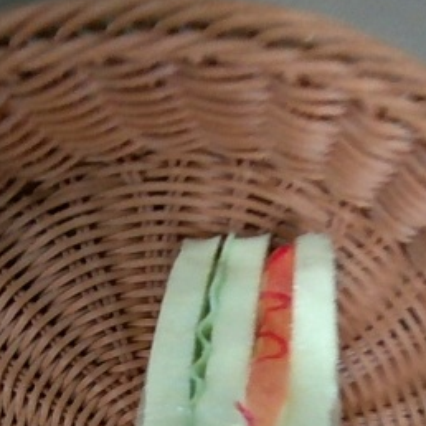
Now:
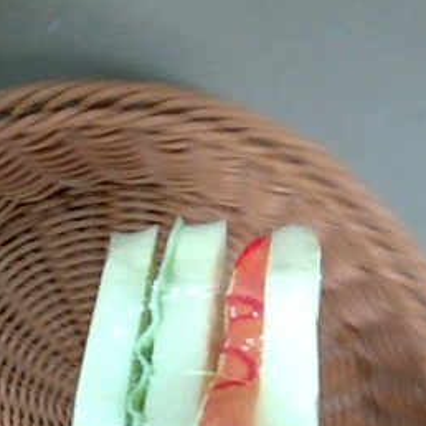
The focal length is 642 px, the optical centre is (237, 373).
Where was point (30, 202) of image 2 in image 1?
[95, 162]
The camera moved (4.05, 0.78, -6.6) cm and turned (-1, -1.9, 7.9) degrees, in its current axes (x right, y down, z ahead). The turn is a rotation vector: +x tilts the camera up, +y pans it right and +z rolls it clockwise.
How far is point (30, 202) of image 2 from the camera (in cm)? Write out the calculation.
Same point in image 1: (95, 162)
Lens distortion: small
Without the rotation = (95, 162) rotated by (1, 1.9, -7.9) degrees = (88, 171)
Parallax in x = 88 - 30 = 58 px
Pixels from centre = 88 - 237 = -149 px
Depth = (focal length * move right - pixels from centre * move ahead) / parallax = (642 * 4.05 - (-149) * (-6.6)) / 58 = (2600.1 - 983.4) / 58 = 1616.7 / 58 = 27.9 cm
